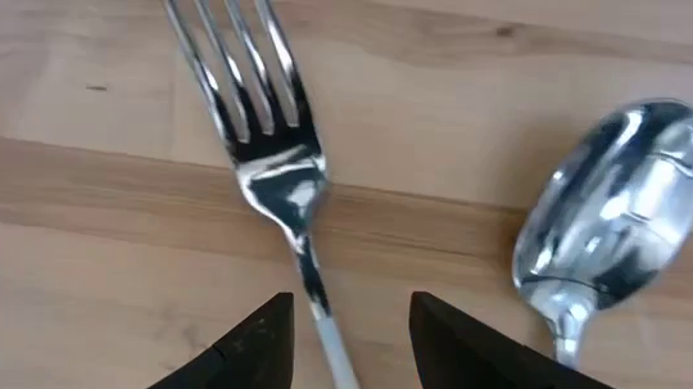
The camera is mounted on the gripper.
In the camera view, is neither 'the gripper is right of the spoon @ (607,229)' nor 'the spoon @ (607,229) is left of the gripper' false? no
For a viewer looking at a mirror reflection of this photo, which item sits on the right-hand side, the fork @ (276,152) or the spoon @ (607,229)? the fork
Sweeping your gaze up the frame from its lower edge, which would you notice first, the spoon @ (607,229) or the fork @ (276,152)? the spoon
